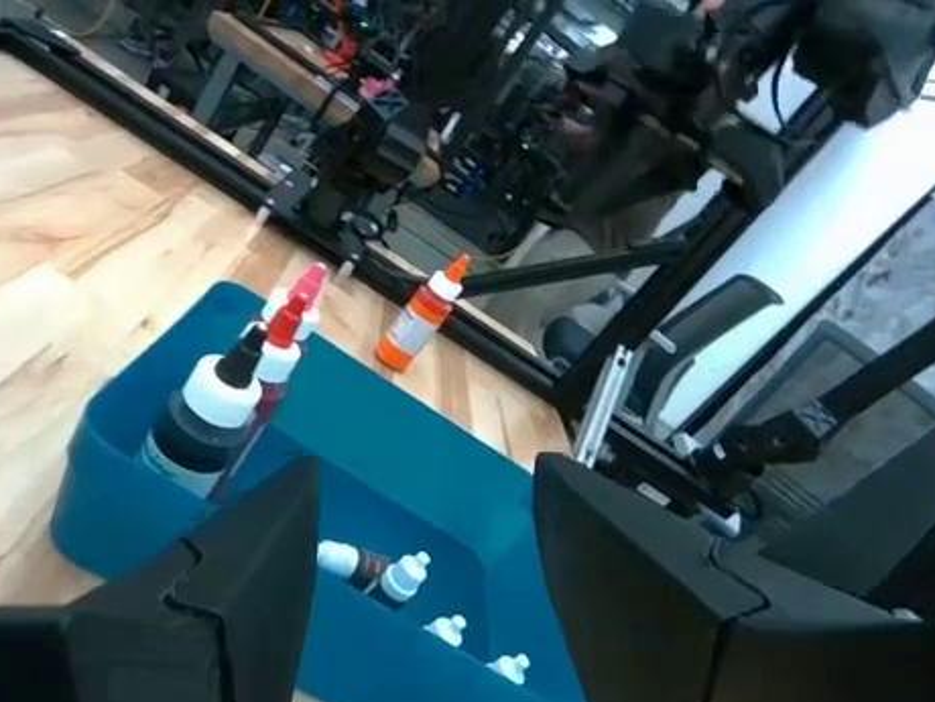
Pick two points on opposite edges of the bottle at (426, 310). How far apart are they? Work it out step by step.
True span ≈ 12.0 cm
Opposite edges: (387, 363), (468, 256)
Span in the image = √((468 - 387)² + (363 - 256)²) = 134 px
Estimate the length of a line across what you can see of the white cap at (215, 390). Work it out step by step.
True span ≈ 2.7 cm
Opposite edges: (192, 375), (251, 414)
Span in the image = √((251 - 192)² + (414 - 375)²) = 71 px
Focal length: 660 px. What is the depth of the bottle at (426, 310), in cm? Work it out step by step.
Distance from the camera = focal length · true span / span in the image = 660 · 12.0 / 134 = 59.1 cm
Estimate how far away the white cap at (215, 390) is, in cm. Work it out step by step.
Distance from the camera = focal length · true span / span in the image = 660 · 2.7 / 71 = 25.1 cm
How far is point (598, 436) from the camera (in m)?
0.732
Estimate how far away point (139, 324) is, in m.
0.432
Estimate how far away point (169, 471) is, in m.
0.257
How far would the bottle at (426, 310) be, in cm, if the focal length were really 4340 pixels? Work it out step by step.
Distance from the camera = focal length · true span / span in the image = 4340 · 12.0 / 134 = 388.7 cm
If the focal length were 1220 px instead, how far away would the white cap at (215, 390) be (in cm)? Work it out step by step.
Distance from the camera = focal length · true span / span in the image = 1220 · 2.7 / 71 = 46.4 cm
